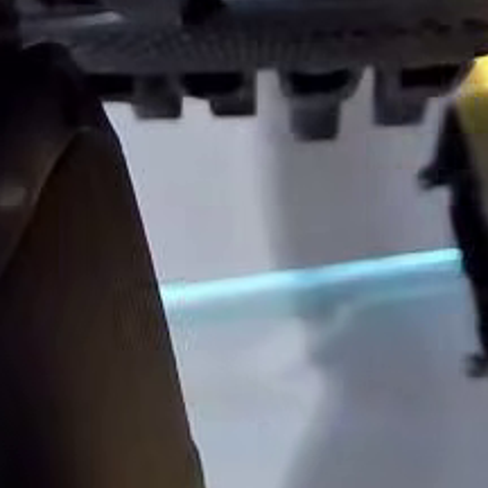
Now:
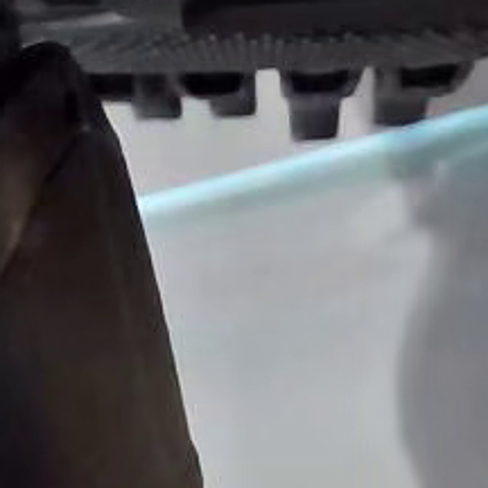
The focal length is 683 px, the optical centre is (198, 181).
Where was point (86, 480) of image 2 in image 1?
on the gripper
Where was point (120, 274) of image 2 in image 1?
on the gripper
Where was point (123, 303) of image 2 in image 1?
on the gripper
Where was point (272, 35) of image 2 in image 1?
on the gripper
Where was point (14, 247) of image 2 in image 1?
on the gripper
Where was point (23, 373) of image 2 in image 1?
on the gripper
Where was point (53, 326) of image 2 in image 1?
on the gripper
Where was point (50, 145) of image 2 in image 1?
on the gripper
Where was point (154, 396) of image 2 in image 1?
on the gripper
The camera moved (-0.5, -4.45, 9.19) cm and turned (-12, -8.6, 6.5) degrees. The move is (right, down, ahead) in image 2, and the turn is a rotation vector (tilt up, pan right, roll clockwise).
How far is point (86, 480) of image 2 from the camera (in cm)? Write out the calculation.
Same point in image 1: it moves with the camera, so can't triangulate
Depth ≈ 6.8 cm
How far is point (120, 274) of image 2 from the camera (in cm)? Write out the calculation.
Same point in image 1: it moves with the camera, so can't triangulate
Depth ≈ 7.7 cm
